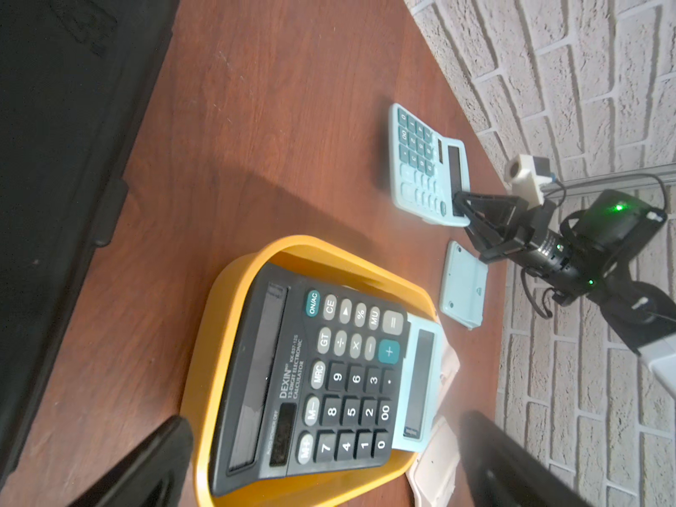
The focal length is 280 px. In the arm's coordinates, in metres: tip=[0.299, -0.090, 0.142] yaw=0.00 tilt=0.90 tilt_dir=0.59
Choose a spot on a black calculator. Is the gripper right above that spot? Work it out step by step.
Black calculator: at (309, 402)
Where the gripper would land: (229, 367)
Offset right in the picture ~ 0.056 m
Offset up in the picture ~ -0.037 m
Picture right, in the arm's axes = (cos(yaw), sin(yaw)) = (cos(0.00), sin(0.00)) = (1.000, 0.000)
Picture up, in the arm's axes = (-sin(yaw), cos(yaw)) = (0.000, 1.000)
Move = offset right * picture right + offset up * picture up = 0.056 * (1.000, 0.000) + (-0.037) * (0.000, 1.000) = (0.056, -0.037) m
New position = tip + move = (0.299, -0.090) + (0.056, -0.037) = (0.355, -0.127) m
Distance to move = sqrt(0.056**2 + (-0.037)**2) = 0.067 m
Lined up (within 0.02 m)? 0.067 >= 0.02, so no
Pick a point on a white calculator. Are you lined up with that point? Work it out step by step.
White calculator: at (428, 157)
Where the gripper would land: (229, 367)
Offset right in the picture ~ 0.292 m
Offset up in the picture ~ 0.172 m
Picture right, in the arm's axes = (cos(yaw), sin(yaw)) = (cos(0.00), sin(0.00)) = (1.000, 0.000)
Picture up, in the arm's axes = (-sin(yaw), cos(yaw)) = (0.000, 1.000)
Move = offset right * picture right + offset up * picture up = 0.292 * (1.000, 0.000) + 0.172 * (0.000, 1.000) = (0.292, 0.172) m
New position = tip + move = (0.299, -0.090) + (0.292, 0.172) = (0.591, 0.082) m
Distance to move = sqrt(0.292**2 + 0.172**2) = 0.339 m
Lined up (within 0.02 m)? 0.339 >= 0.02, so no
